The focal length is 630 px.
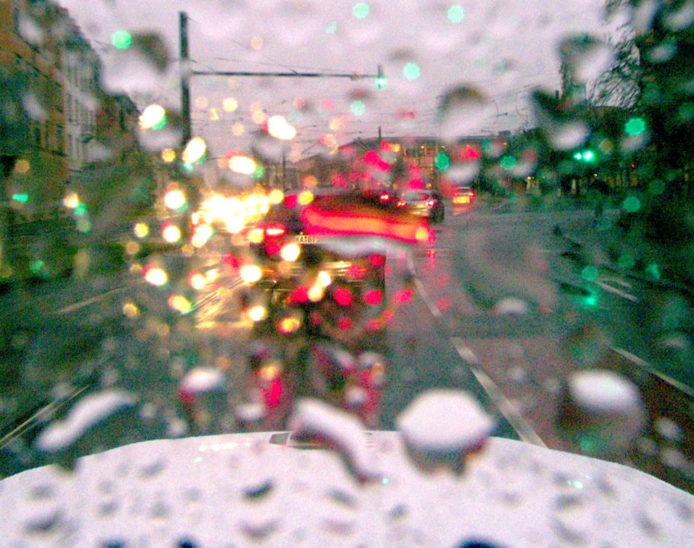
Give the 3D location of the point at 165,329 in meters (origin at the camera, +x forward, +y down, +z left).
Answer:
(7.30, 0.62, 2.10)

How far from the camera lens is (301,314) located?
7797mm

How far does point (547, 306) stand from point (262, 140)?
4.33 metres

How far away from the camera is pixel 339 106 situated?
7.50m

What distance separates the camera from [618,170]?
68.1ft

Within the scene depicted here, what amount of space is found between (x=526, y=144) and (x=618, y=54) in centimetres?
3848

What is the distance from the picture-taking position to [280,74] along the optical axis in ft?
75.2

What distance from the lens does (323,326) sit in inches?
307

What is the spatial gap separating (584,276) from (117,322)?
8191 mm

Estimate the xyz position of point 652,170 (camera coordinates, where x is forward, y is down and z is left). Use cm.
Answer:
(2166, -351, -1029)

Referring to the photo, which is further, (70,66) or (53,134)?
(70,66)

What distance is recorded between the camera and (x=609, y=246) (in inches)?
623

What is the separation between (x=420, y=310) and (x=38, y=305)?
16.7ft

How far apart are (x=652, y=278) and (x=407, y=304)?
570 centimetres

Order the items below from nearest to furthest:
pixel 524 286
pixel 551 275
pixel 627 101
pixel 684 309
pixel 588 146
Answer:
pixel 684 309 < pixel 524 286 < pixel 551 275 < pixel 588 146 < pixel 627 101

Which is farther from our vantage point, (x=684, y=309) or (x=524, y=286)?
(x=524, y=286)

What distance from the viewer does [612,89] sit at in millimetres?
23958

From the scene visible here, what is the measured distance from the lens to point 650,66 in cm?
2428

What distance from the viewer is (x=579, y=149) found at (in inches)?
826

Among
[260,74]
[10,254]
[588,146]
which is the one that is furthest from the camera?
[260,74]

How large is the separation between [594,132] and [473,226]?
18.6 ft

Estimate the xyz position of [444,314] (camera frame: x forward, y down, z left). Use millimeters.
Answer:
(7823, 449, -1160)

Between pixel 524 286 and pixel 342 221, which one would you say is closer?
pixel 342 221
